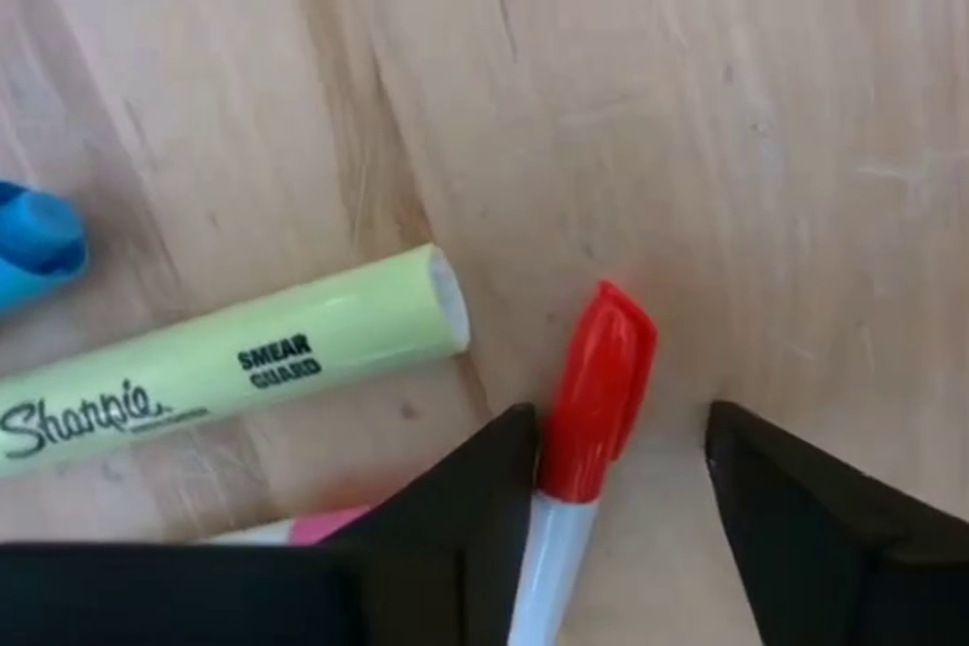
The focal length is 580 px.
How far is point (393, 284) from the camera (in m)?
0.074
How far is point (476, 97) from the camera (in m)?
0.075
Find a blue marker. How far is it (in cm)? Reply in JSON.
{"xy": [22, 243], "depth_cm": 7.4}
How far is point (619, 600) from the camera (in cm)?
9.6
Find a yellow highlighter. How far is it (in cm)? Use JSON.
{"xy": [219, 388], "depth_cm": 7.7}
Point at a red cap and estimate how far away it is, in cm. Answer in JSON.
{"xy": [600, 366], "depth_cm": 7.9}
